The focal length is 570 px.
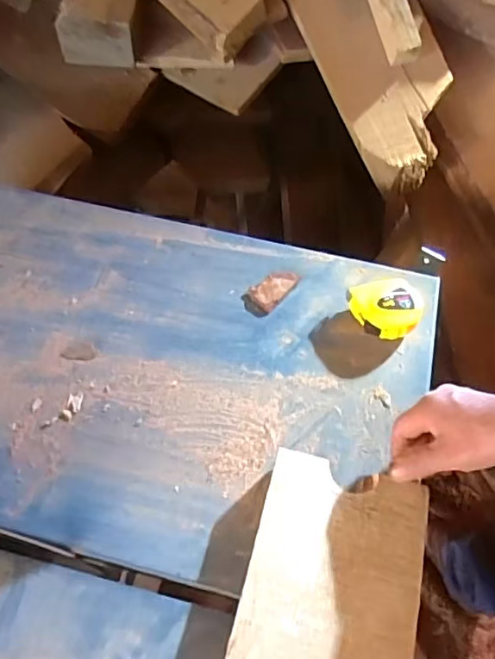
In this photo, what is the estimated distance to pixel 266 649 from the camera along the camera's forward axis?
0.47 metres

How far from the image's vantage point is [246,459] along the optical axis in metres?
0.59

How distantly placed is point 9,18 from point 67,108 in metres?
0.18

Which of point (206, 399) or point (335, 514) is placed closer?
point (335, 514)

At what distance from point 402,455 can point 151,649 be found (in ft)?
0.90

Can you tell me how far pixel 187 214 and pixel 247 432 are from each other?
69.8 centimetres

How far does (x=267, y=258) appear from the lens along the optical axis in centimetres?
71.8

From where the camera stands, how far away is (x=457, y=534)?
1.14m

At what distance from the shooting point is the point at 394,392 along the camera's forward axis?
0.63 metres

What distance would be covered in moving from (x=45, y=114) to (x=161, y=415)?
788mm

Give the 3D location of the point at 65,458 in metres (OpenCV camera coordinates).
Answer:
(-0.185, 0.131, 0.602)

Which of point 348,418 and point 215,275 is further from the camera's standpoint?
point 215,275

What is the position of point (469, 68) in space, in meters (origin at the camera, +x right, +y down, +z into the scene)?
(0.370, -0.435, 0.919)

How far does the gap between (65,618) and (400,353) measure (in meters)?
0.42

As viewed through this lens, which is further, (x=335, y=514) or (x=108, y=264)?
(x=108, y=264)

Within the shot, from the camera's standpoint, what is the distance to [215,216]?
140.3 cm

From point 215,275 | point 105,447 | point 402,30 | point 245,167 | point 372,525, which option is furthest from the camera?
point 245,167

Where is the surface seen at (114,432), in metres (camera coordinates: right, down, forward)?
(-0.139, 0.107, 0.614)

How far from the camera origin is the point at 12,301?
70.5 cm

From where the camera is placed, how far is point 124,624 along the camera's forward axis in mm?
524

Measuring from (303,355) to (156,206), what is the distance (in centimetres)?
67.0

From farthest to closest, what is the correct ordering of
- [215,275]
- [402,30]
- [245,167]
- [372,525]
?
[245,167] → [402,30] → [215,275] → [372,525]

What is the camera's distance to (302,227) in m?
1.49
